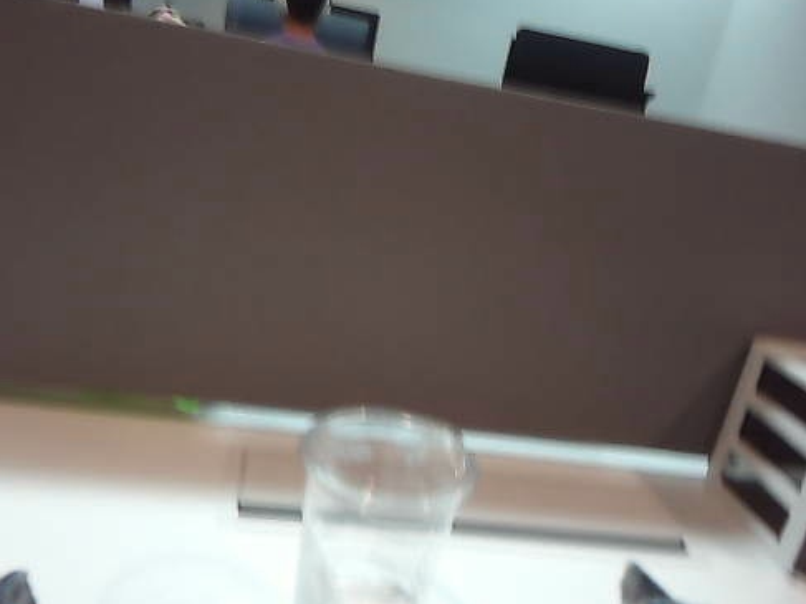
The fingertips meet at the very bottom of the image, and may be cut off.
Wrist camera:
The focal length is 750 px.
**Question:** Is the cup beyond where the jaws end up after a 10 centimeters advance along their pointing direction? Reply YES or NO.
**Answer:** YES

